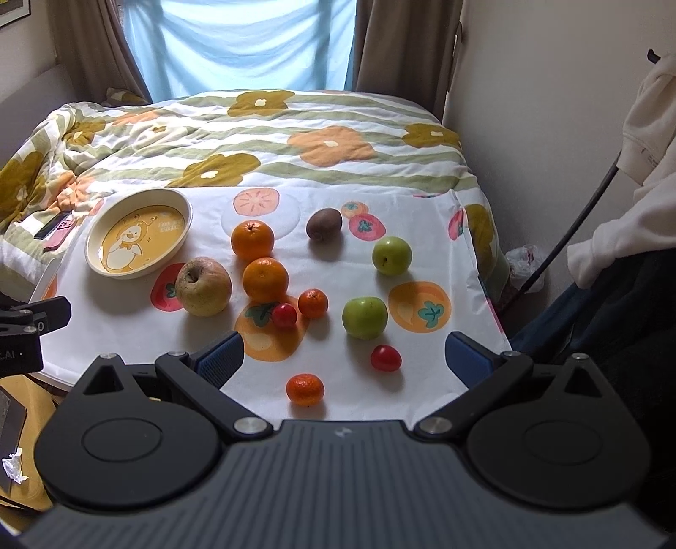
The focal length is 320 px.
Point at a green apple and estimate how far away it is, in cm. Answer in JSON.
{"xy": [364, 315], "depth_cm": 35.3}
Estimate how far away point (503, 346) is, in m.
0.315
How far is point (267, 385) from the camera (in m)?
0.326
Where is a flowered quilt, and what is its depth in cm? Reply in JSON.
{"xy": [90, 151], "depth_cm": 91.1}
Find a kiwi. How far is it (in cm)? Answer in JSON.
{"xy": [325, 225], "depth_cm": 45.6}
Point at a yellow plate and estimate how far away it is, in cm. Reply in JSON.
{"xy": [142, 231], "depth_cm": 45.3}
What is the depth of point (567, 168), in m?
0.692
